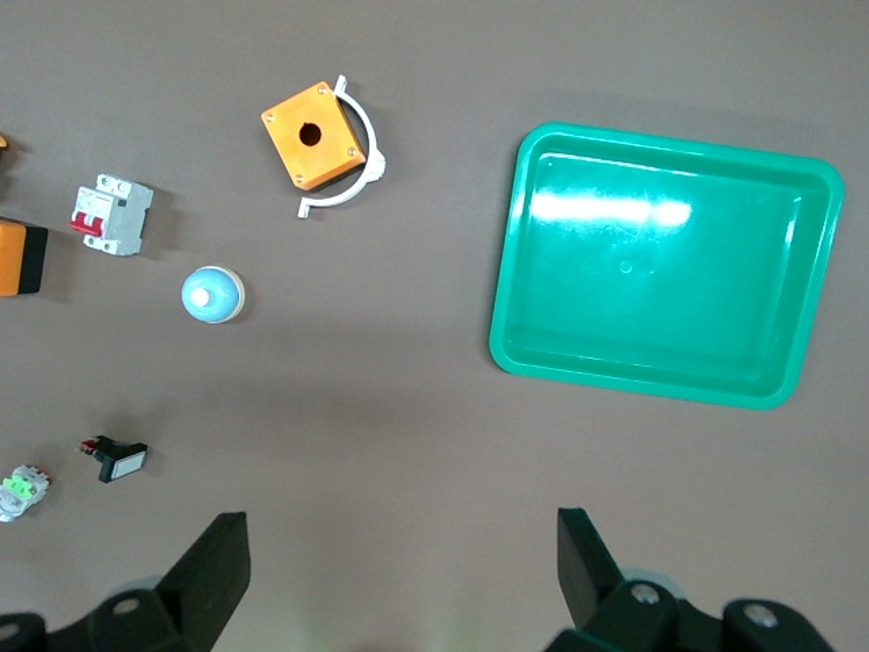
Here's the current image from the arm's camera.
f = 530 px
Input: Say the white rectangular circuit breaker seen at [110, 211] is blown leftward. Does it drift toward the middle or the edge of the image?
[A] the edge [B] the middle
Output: [A]
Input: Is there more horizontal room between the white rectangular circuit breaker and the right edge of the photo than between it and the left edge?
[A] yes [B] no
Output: [A]
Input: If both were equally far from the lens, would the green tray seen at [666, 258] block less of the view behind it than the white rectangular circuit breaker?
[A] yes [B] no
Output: [B]
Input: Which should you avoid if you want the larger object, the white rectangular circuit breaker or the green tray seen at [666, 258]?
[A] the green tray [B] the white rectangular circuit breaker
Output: [B]
